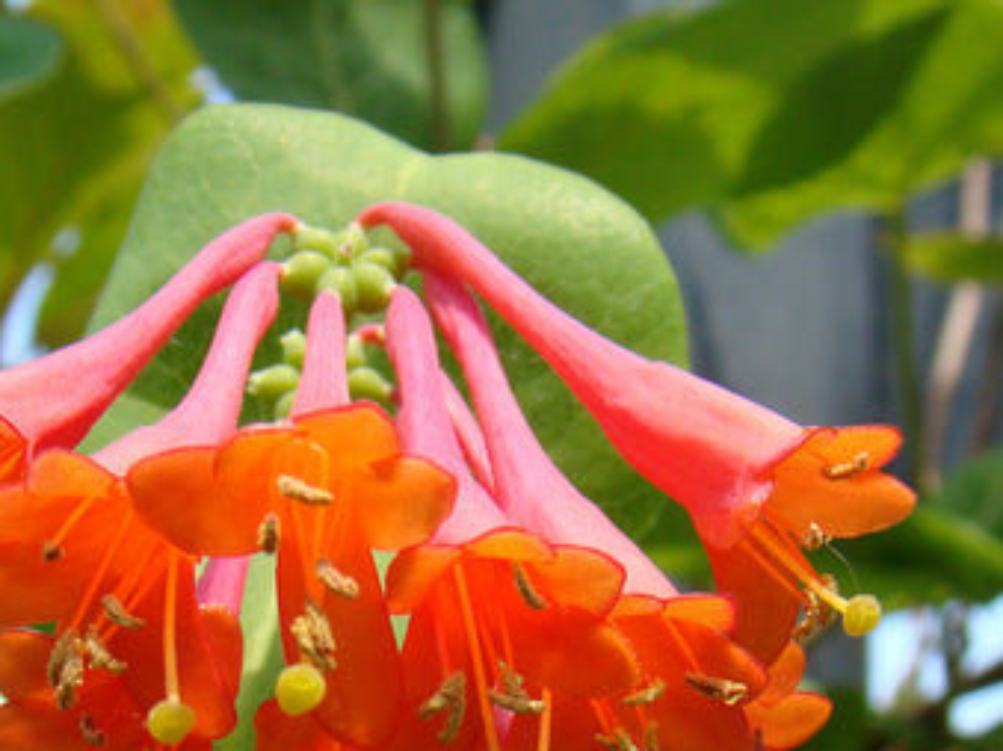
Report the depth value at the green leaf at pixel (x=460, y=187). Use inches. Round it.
7 inches
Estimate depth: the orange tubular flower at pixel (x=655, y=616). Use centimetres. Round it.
14 centimetres
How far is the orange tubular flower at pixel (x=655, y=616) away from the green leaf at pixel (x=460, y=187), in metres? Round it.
0.05 metres
